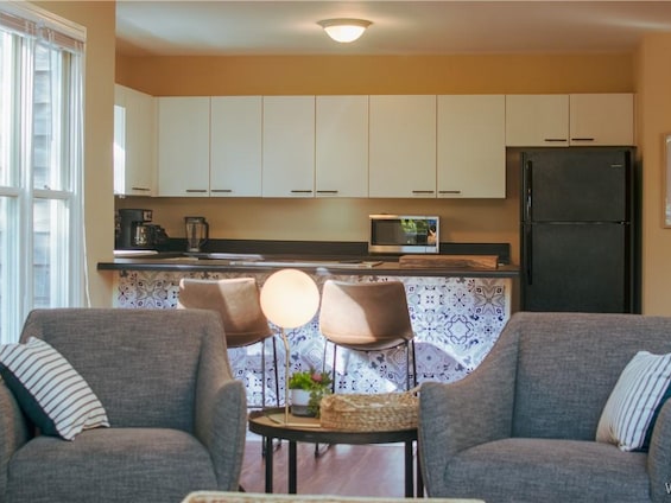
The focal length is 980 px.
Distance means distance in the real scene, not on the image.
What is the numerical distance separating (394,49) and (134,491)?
16.6ft

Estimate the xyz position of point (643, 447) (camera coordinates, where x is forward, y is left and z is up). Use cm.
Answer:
(301, -94, -60)

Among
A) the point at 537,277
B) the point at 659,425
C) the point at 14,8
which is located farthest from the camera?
the point at 537,277

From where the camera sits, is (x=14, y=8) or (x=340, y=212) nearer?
(x=14, y=8)

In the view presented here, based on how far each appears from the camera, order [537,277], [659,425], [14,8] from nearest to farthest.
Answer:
[659,425] < [14,8] < [537,277]

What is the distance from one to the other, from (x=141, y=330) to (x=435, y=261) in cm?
210

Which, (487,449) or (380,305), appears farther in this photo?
(380,305)

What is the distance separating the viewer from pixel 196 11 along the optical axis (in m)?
6.18

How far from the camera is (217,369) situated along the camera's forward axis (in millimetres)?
3409

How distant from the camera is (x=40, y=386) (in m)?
3.23

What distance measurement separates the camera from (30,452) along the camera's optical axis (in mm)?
3046

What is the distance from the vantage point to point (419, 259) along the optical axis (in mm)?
5353

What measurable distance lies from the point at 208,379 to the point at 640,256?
4416 mm

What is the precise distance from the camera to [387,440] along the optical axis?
10.5 feet

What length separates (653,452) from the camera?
2862mm

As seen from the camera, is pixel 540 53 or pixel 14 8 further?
pixel 540 53

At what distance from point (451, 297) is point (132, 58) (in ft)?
13.2

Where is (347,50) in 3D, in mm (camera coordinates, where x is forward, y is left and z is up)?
(7492, -91, 1534)

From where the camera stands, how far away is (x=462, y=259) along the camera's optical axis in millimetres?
5086

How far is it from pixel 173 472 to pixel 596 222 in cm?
453

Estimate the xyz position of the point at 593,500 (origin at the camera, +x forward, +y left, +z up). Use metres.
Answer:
(2.87, -0.75, -0.73)

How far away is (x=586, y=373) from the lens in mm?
3388

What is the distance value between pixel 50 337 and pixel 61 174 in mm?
1409
